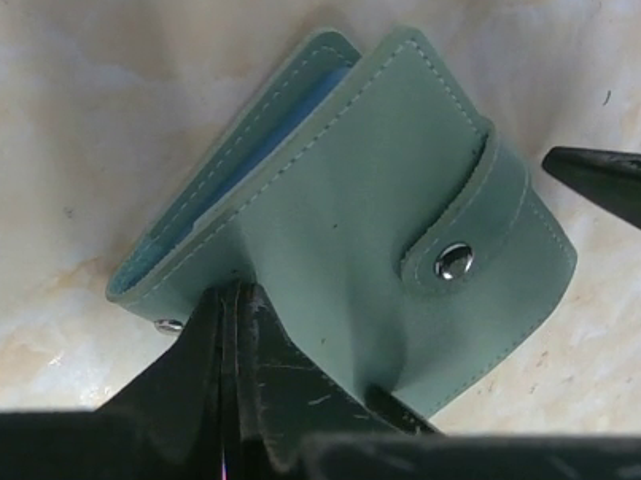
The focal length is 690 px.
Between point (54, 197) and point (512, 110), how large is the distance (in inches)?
4.61

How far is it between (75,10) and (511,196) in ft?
0.333

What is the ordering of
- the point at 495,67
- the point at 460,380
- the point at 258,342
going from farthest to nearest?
the point at 460,380
the point at 495,67
the point at 258,342

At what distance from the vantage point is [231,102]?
0.141 m

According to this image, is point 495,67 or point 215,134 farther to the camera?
point 495,67

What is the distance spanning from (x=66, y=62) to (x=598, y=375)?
23.0cm

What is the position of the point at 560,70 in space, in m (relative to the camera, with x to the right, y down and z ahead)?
(0.061, -0.044, 0.185)

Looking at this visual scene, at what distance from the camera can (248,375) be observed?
0.095 m

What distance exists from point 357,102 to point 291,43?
2.2cm

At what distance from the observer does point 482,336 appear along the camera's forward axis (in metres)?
0.189

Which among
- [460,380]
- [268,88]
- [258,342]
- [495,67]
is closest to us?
[258,342]

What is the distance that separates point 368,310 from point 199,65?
6.9 cm

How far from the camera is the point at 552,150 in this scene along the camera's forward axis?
7.40 inches

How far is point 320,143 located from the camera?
13.4 cm

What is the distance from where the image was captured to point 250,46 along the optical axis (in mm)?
137

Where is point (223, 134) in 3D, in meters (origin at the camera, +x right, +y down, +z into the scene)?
(-0.021, -0.022, 0.143)

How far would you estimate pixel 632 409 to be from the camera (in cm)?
30.0

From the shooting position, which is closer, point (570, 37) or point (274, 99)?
point (274, 99)

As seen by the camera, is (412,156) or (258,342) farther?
(412,156)

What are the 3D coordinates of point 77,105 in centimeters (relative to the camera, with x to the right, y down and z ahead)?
(-4.6, -2.5, 12.5)

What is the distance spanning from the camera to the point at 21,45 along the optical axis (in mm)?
114

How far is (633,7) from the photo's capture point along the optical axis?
0.613 feet

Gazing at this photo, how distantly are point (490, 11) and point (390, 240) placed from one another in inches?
2.33
